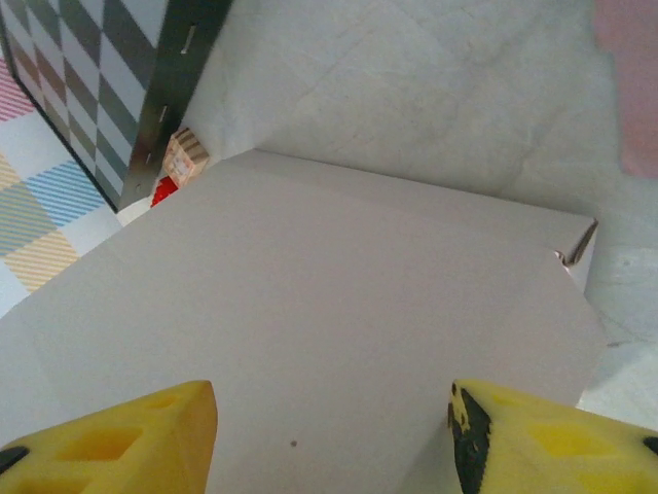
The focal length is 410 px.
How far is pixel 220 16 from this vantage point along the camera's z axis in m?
0.207

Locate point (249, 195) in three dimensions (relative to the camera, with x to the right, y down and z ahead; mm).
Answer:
(-39, -28, 209)

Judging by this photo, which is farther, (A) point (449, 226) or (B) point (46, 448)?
(A) point (449, 226)

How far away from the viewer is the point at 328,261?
0.153m

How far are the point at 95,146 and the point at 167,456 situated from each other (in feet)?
1.201

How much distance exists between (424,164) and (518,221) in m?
0.050

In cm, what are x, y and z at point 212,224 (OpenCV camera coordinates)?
(-5.4, -1.1, 19.5)

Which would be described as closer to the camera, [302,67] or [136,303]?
[136,303]

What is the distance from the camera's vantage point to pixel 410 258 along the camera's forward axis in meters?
0.144

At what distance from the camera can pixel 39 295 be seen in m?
0.191

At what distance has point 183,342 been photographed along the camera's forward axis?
14.3cm

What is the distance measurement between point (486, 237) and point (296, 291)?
7.0cm

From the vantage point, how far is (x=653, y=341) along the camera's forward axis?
151 mm

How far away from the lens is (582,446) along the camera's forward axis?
6.8cm

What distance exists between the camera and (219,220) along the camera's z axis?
0.195 m

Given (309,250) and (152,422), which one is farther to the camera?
(309,250)

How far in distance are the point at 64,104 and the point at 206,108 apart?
6.76 inches

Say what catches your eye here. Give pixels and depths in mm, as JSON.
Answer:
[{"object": "broad white box panel", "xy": [339, 308], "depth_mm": 135}]
